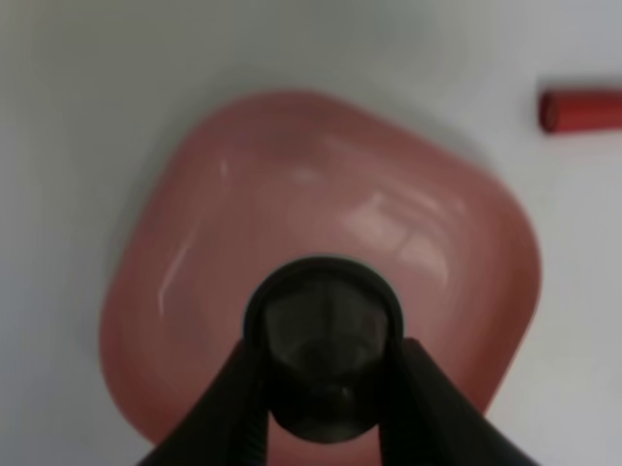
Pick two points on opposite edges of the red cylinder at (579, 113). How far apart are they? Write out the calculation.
Actual span ≈ 1.7 cm
Edges: (579, 85), (579, 132)
Span in the image = 132 − 85 = 47 px
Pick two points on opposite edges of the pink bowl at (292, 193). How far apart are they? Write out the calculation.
Actual span ≈ 14.9 cm
Edges: (116, 277), (532, 236)
Span in the image = √((532 − 116)² + (277 − 236)²) = 418 px
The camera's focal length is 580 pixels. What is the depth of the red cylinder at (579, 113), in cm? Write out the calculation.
Distance from the camera = focal length × actual span / span in the image = 580 × 1.7 / 47 = 21.0 cm
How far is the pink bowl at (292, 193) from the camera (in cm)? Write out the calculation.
Distance from the camera = focal length × actual span / span in the image = 580 × 14.9 / 418 = 20.7 cm
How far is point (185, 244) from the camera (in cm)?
20.6
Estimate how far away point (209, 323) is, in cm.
20.9
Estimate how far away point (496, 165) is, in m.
0.210
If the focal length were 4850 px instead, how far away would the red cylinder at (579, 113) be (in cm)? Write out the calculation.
Distance from the camera = focal length × actual span / span in the image = 4850 × 1.7 / 47 = 175.4 cm
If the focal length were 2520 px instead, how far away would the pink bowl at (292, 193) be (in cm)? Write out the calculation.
Distance from the camera = focal length × actual span / span in the image = 2520 × 14.9 / 418 = 89.8 cm
